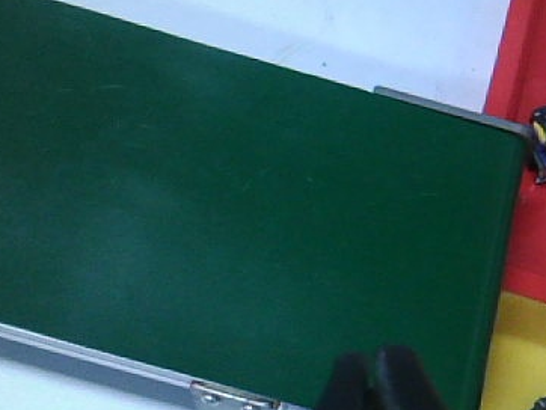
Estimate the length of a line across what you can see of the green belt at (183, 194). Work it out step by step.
Actual size: about 14.4 cm
Edge pixels: (137, 360), (223, 52)
Size in the image = sqrt((223 - 137)^2 + (360 - 52)^2) = 320 px
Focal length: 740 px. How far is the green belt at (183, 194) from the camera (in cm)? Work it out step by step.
Depth = focal length * actual size / size in the image = 740 * 14.4 / 320 = 33.3 cm
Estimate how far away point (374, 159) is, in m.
0.332
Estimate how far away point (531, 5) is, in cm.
43.5
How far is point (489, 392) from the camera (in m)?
0.363
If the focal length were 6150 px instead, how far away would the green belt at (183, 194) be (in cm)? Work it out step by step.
Depth = focal length * actual size / size in the image = 6150 * 14.4 / 320 = 276.8 cm
